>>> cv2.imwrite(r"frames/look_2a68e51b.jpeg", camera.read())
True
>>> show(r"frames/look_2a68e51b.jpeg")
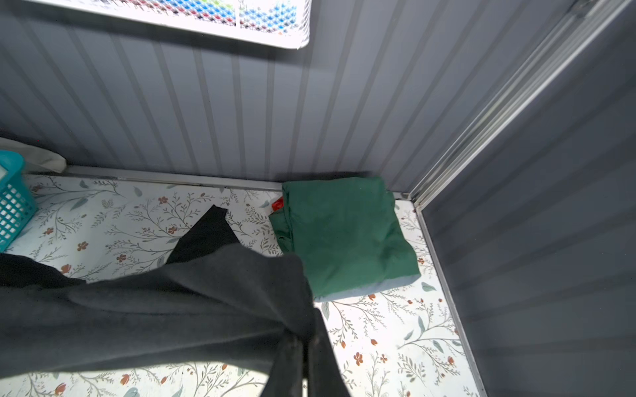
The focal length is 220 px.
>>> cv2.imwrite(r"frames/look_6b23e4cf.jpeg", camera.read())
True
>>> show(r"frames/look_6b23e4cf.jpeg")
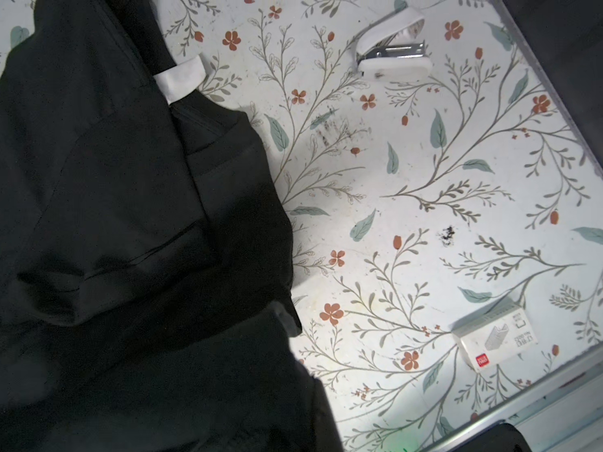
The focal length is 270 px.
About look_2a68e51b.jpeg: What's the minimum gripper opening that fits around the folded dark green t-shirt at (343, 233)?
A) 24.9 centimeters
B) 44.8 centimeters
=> A
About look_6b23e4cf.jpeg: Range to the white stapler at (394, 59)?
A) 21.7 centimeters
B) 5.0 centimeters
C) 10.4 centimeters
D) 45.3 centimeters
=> A
